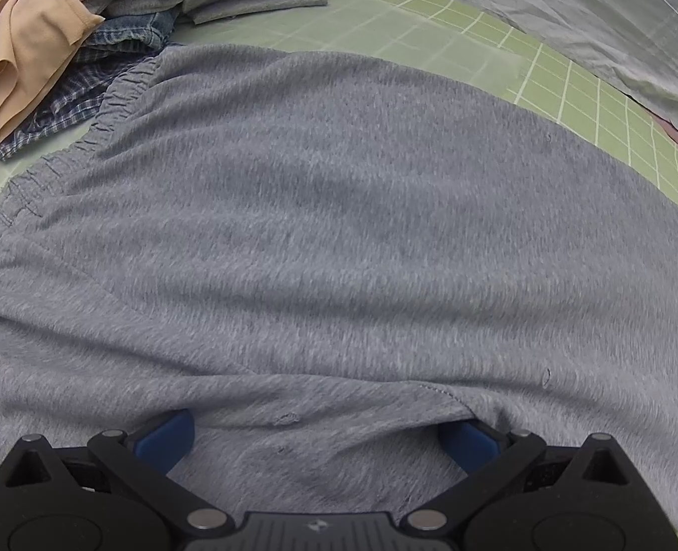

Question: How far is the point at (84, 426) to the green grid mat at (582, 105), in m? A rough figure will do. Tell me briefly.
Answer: 0.44m or so.

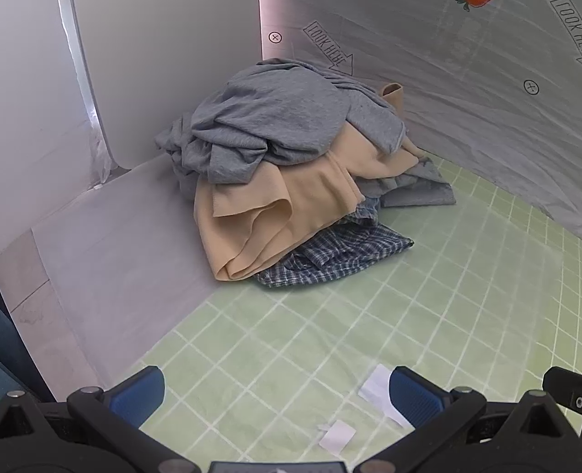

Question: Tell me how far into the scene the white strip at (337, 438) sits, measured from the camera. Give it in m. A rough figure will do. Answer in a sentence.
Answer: That's 0.25m.

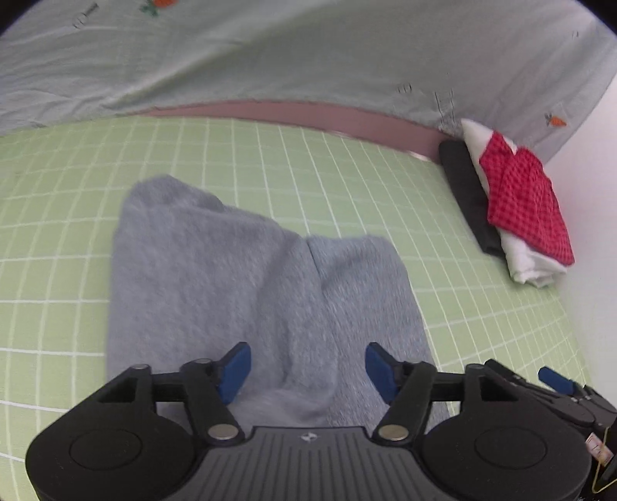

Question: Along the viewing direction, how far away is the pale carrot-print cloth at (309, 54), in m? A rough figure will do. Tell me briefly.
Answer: 0.35m from the camera.

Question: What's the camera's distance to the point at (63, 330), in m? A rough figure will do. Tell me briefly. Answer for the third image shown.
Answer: 0.17m or so.

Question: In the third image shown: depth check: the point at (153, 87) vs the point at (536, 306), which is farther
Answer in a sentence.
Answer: The point at (536, 306) is farther.

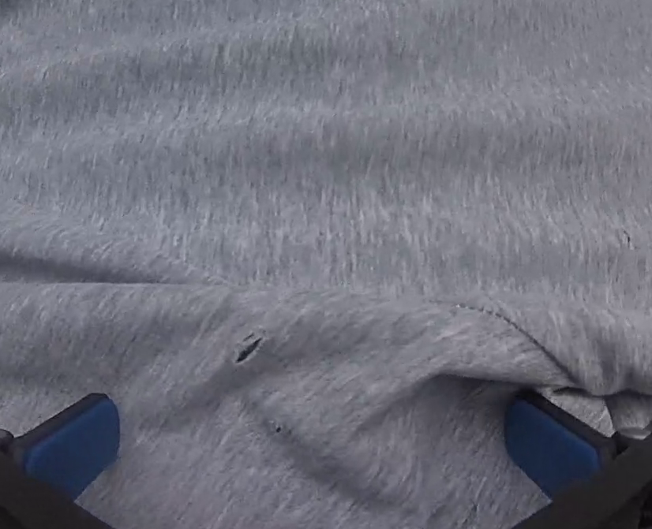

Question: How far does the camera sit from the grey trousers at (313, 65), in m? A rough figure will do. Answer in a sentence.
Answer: I'd say 0.18m.

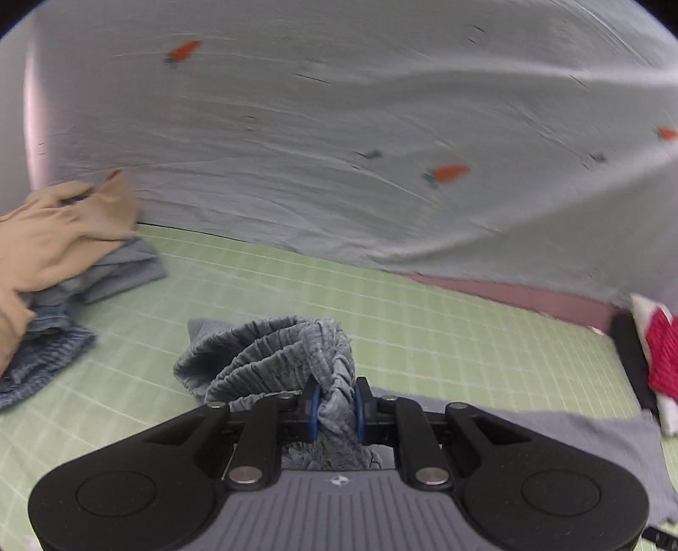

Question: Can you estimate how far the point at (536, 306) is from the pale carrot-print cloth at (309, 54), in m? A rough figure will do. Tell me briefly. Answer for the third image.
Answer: Around 0.60m.

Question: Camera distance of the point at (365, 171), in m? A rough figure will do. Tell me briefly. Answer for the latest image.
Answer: Approximately 0.47m.

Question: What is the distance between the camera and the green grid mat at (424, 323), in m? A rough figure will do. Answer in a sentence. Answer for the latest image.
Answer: The green grid mat at (424, 323) sits about 0.47m away.

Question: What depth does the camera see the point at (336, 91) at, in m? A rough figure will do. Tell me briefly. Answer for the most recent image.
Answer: Depth: 0.39m.

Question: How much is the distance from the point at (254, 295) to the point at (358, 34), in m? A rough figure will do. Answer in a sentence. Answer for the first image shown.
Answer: It comes to 0.27m.

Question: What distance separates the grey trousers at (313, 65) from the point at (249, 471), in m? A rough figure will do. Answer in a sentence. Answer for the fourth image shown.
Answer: They're about 0.12m apart.

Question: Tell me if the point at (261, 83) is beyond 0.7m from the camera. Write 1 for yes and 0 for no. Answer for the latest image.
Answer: 0

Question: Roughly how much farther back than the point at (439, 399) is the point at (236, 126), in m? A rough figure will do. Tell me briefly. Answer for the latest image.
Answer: by 0.09m

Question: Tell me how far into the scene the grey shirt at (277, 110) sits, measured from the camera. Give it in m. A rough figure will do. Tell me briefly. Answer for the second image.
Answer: 0.36m from the camera.

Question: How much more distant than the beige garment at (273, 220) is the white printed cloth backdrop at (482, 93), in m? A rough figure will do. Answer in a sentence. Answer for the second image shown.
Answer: Depth difference is 0.17m.

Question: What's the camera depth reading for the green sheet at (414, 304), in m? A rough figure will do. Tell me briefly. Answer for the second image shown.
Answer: Roughly 0.35m from the viewpoint.

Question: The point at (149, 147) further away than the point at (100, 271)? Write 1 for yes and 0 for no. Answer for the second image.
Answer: 1

